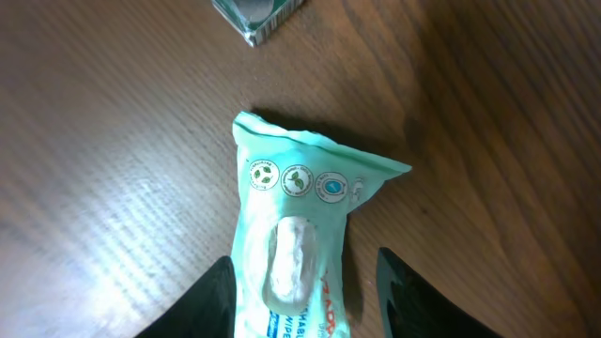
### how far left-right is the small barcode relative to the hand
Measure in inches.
left by 0.5

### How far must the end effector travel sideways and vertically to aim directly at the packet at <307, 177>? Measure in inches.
right by 0.2 and up by 0.5

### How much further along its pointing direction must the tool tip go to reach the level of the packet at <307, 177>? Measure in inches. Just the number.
1.8

